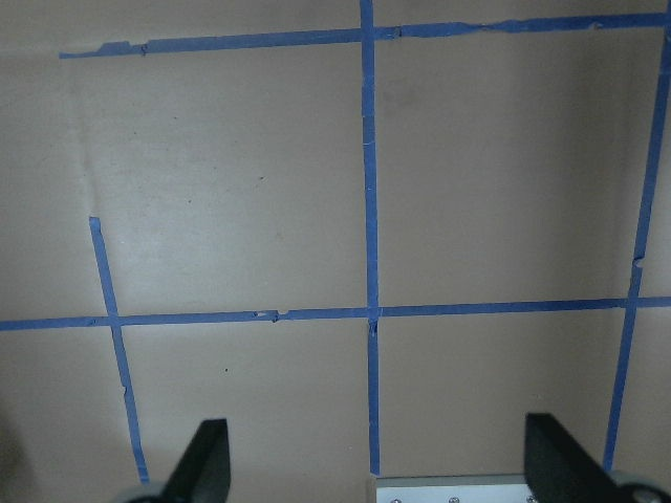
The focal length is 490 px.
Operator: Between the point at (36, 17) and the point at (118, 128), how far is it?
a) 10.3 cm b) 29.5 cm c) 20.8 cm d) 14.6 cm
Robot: a)
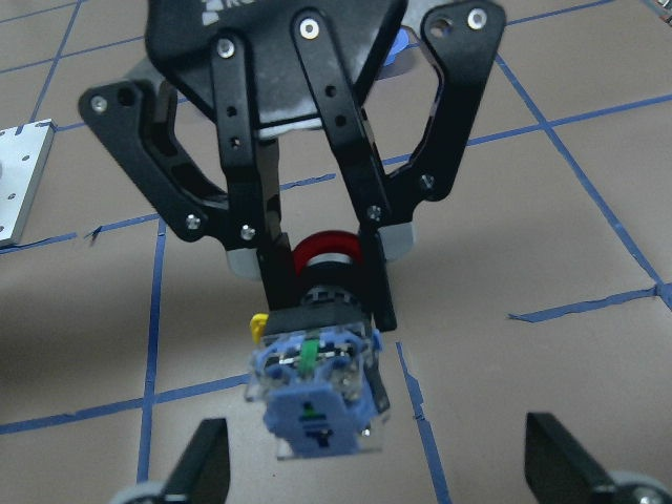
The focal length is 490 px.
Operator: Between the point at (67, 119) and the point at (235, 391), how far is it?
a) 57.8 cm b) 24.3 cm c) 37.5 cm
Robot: a)
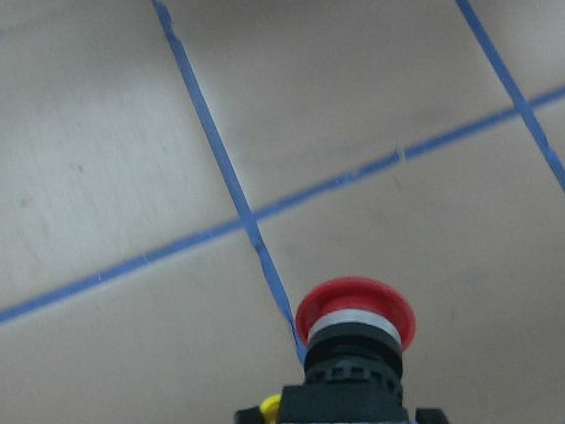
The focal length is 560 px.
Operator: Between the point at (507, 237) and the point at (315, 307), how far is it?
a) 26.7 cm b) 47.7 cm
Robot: a)
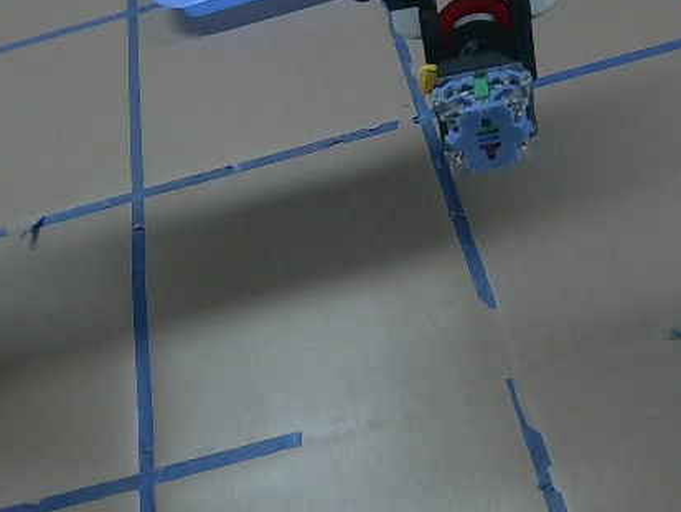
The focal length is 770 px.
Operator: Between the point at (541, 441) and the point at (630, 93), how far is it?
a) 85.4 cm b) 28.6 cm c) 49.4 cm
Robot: b)
